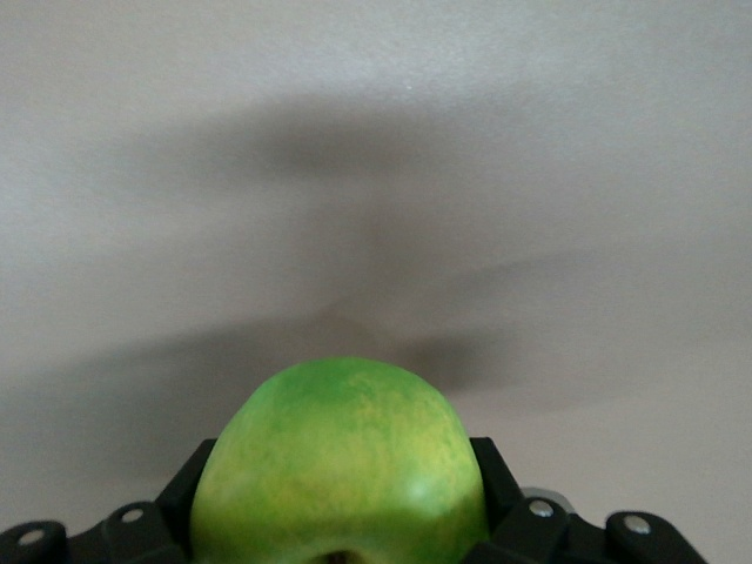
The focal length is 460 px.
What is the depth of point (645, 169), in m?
0.178
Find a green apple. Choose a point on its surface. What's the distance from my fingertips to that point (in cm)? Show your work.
Where the fingertips would meet: pixel (349, 449), depth ≈ 16.4 cm
Green apple: pixel (346, 464), depth ≈ 10.5 cm
Ahead = object depth − fingertip depth = 10.5 − 16.4 = -5.9 cm
Right of the fingertips ≈ 0.3 cm
Down from the fingertips ≈ -1.8 cm
Total distance = √(ahead² + right² + down²) = √((-5.9)² + 0.3² + (-1.8)²) = 6.2 cm
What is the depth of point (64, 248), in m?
0.196
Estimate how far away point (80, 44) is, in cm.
16.9
